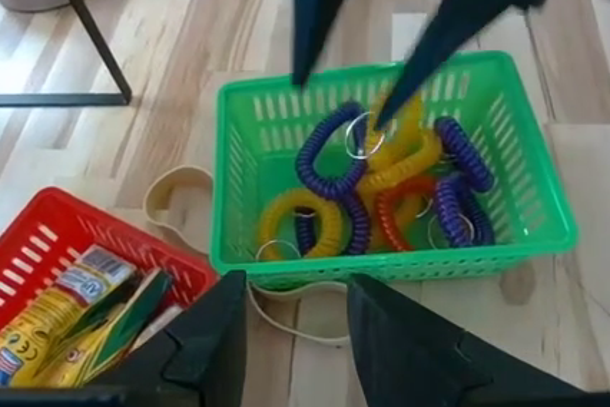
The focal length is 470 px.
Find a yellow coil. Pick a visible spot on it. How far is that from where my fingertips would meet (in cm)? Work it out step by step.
Where the fingertips would meet: pixel (301, 301), depth ≈ 11.0 cm
Yellow coil: pixel (377, 181), depth ≈ 24.5 cm
Forward = object depth − fingertip depth = 24.5 − 11.0 = 13.5 cm
Right of the fingertips ≈ 5.3 cm
Down from the fingertips ≈ -3.9 cm
Total distance = √(forward² + right² + down²) = √(13.5² + 5.3² + (-3.9)²) = 15.0 cm
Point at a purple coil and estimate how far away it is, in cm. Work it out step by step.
Location: (457, 144)
Edge pixels: (439, 117), (487, 189)
Apparent size = √((487 − 439)² + (189 − 117)²) = 87 px
Physical size ≈ 4.5 cm
Depth = focal length × physical size / apparent size = 470 × 4.5 / 87 = 24.3 cm
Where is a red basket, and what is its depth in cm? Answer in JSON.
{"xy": [59, 225], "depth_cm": 24.9}
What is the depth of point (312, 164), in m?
0.254
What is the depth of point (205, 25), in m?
0.370
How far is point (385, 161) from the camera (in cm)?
24.4
